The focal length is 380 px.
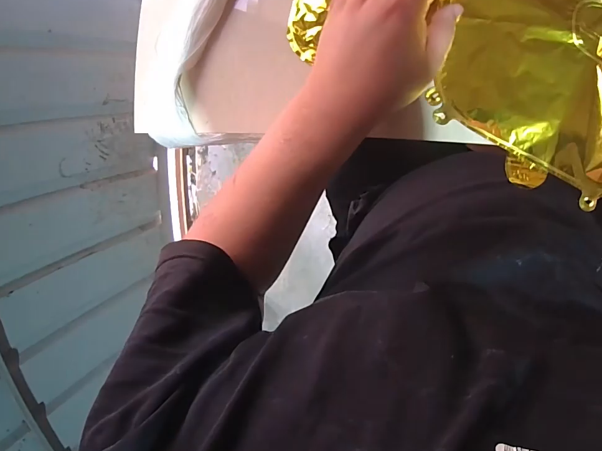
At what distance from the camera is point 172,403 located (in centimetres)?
20.0

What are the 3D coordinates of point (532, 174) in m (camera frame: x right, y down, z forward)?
(0.204, -0.043, 0.294)

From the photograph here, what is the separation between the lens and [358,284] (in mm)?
331

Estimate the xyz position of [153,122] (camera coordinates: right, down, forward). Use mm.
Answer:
(-192, -119, 443)

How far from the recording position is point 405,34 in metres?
0.23

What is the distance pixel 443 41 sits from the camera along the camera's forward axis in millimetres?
260

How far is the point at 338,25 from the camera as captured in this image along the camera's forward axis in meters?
0.26

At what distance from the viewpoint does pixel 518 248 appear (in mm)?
262

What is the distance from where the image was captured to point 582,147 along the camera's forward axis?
0.26m

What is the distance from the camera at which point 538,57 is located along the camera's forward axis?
0.26 metres

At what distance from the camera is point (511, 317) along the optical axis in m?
0.23
